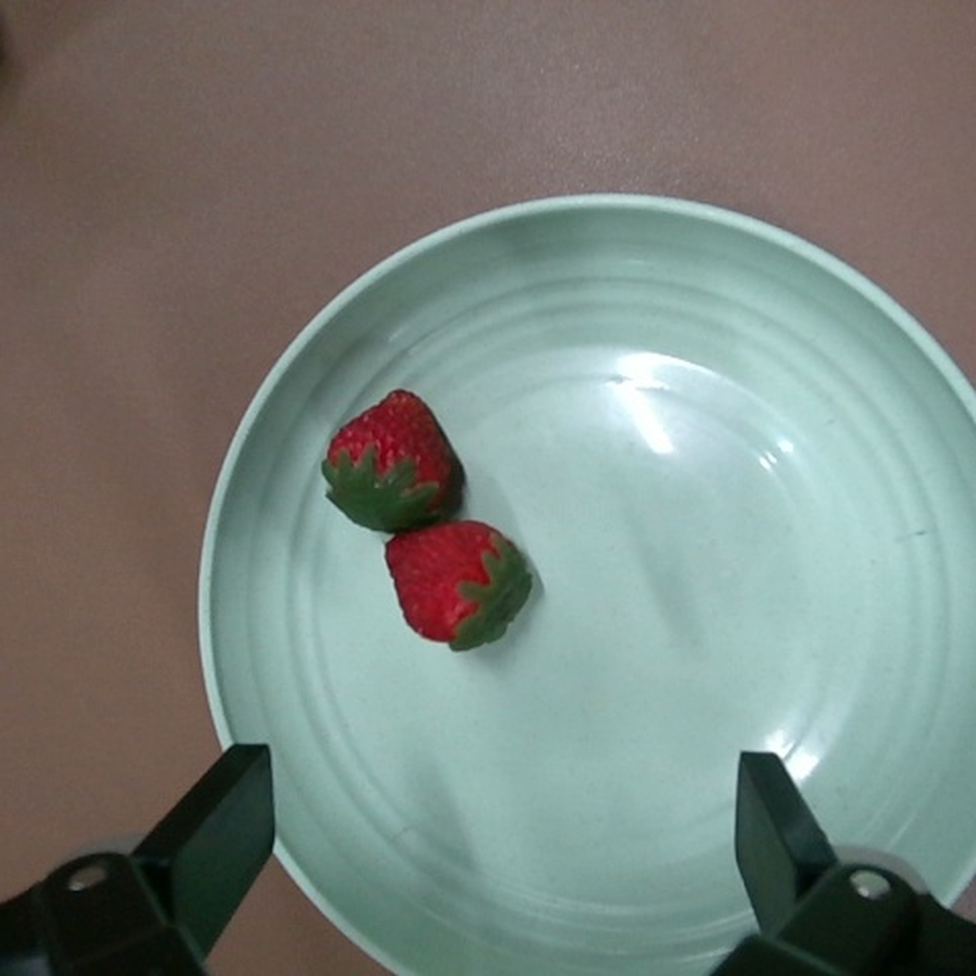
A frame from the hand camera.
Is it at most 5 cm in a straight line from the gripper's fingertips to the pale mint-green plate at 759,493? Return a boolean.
false
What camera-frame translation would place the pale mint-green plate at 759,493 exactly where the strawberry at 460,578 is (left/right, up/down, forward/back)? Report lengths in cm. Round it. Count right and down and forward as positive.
(-7, 2, -1)
